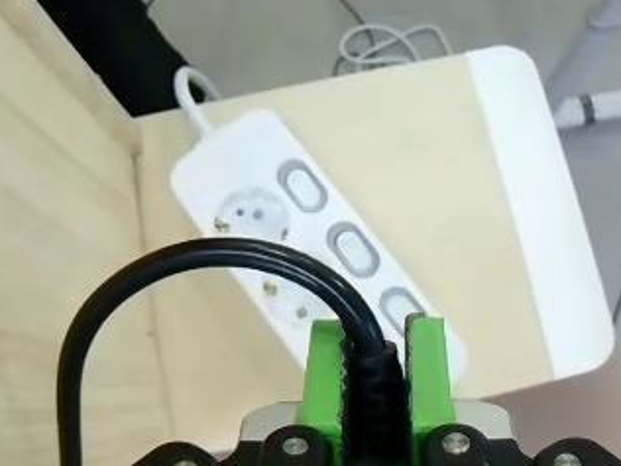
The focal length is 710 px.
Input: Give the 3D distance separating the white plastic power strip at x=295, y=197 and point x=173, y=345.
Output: 10.8 cm
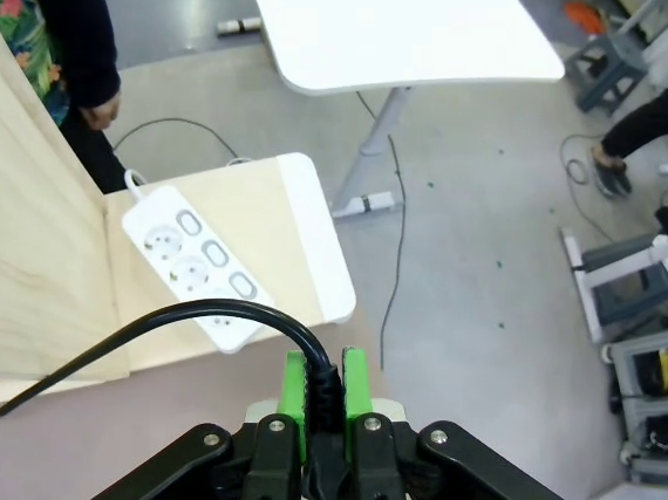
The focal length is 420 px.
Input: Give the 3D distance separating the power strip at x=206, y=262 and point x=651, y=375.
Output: 180.8 cm
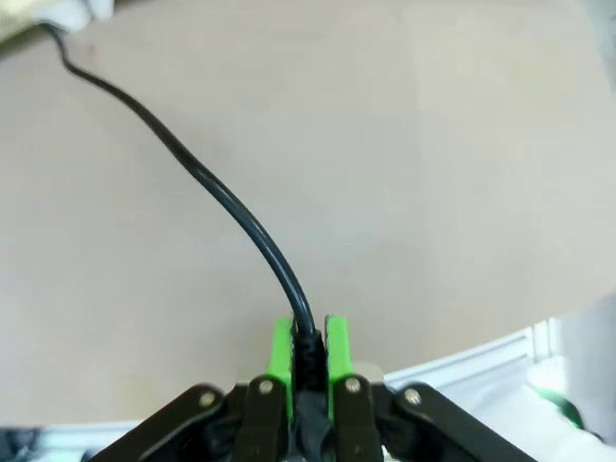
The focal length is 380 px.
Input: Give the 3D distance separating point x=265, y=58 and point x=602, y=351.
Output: 179.1 cm
